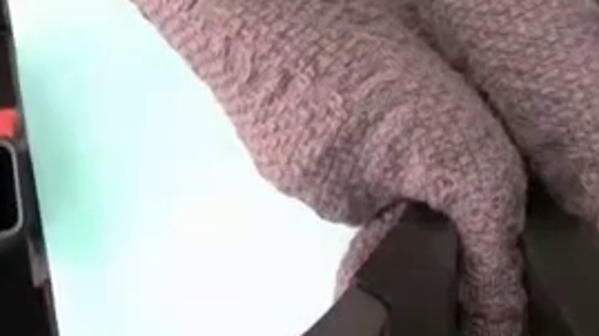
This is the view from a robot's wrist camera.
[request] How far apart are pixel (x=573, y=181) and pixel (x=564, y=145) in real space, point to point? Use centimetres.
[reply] Just about 0.5 cm.
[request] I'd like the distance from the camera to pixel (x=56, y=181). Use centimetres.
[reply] Approximately 31.6 cm.
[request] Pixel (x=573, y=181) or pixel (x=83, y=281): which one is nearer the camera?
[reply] Pixel (x=573, y=181), I think.
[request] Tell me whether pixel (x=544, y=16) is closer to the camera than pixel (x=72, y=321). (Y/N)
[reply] Y.
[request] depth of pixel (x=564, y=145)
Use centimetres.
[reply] It's 10.4 cm away.
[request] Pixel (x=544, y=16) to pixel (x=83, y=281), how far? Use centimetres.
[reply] Around 23.4 cm.
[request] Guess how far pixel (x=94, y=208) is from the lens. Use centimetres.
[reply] Somewhere near 28.6 cm.
